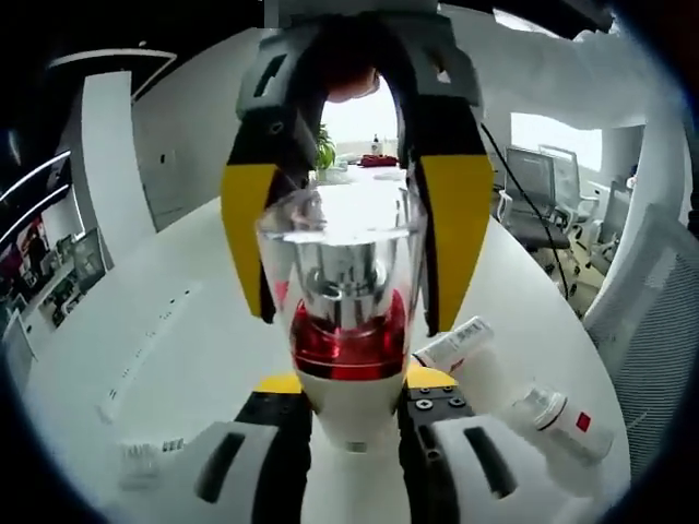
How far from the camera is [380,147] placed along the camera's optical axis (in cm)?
131.2

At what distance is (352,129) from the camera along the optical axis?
1.998m

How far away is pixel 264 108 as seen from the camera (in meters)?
0.063

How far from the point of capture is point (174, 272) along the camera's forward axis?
0.391 metres

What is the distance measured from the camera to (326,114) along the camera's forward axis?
6.343 feet

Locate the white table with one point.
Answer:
[175, 329]

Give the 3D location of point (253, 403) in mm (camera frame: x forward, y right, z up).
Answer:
(71, -39, -55)

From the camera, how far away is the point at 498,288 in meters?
0.262

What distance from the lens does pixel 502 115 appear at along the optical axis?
5.362 feet

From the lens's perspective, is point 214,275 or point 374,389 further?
point 214,275

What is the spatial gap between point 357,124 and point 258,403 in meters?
2.359

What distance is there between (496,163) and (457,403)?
2316 mm

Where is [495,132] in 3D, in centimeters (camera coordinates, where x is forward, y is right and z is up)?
(175.4, 145.5, 132.8)

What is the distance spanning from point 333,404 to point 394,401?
25mm

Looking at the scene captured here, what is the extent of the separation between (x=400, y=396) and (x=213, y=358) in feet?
0.727

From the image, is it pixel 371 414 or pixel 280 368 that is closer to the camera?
pixel 371 414

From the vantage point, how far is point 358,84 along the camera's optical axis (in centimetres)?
8.4

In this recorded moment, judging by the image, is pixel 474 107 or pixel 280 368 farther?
pixel 280 368
